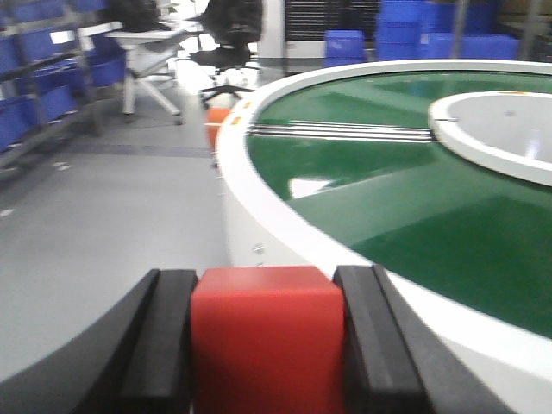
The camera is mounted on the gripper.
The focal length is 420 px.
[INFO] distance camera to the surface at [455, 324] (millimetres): 470
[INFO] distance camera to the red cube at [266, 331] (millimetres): 95
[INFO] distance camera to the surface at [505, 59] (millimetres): 2544
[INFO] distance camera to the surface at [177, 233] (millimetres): 2173
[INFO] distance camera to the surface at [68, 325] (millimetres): 1611
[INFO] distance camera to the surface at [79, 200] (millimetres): 2497
